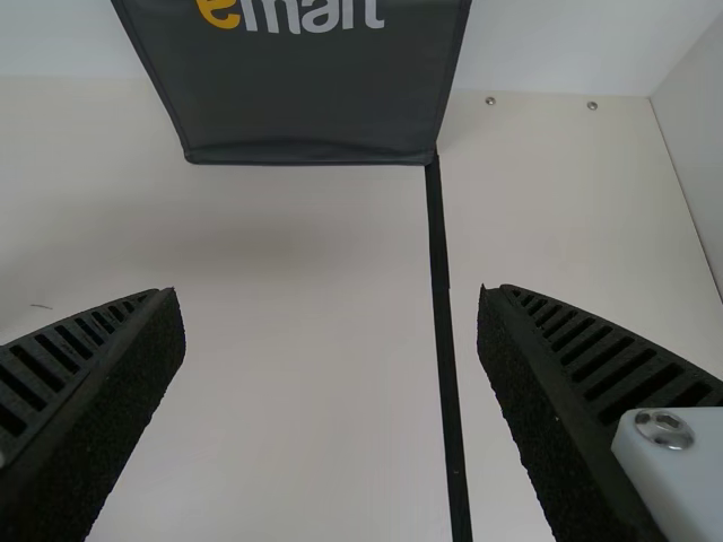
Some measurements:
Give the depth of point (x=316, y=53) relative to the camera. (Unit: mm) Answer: About 386 millimetres
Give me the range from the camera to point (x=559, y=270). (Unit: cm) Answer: About 48.9 centimetres
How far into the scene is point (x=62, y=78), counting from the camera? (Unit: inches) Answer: About 22.5 inches
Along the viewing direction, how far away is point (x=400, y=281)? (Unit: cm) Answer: About 47.4 centimetres
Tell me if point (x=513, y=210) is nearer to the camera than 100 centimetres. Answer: Yes
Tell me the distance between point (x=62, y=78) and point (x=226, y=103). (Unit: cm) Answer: About 29.7 centimetres
